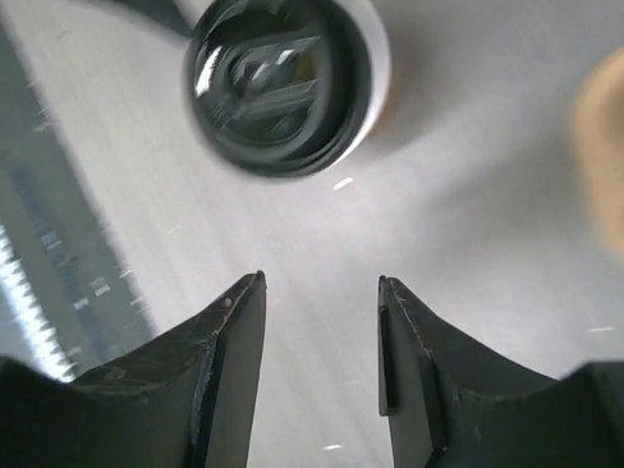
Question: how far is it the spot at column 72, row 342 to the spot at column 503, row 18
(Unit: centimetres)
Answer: My estimate is 40.6 cm.

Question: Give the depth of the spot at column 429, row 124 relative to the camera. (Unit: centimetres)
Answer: 29.2 cm from the camera.

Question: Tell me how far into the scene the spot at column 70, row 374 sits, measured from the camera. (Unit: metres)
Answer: Close to 0.435 m.

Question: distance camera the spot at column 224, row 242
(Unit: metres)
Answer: It's about 0.358 m away.

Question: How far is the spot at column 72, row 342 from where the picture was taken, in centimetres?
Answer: 42.9 cm.

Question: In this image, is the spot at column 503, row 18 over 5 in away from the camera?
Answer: yes

